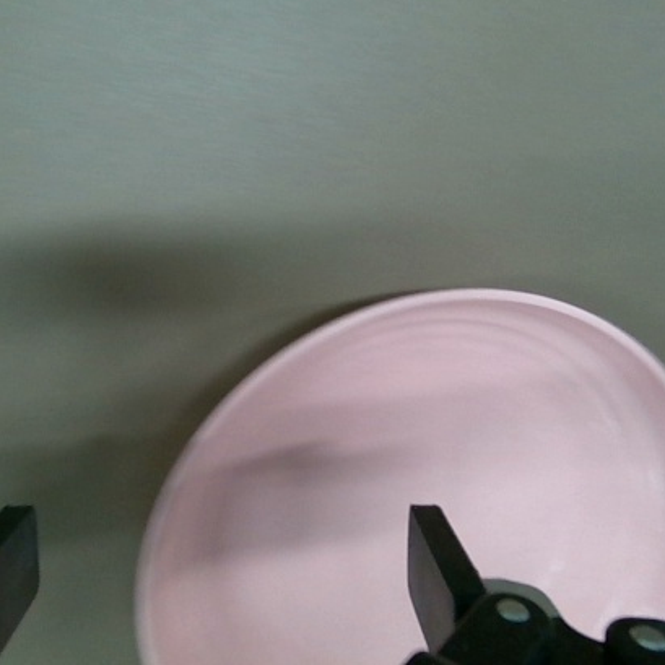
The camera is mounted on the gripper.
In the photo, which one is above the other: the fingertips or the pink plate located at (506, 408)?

the pink plate located at (506, 408)

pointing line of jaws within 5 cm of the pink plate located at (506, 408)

no

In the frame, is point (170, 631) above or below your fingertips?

below

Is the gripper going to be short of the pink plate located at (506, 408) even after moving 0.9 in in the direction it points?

yes

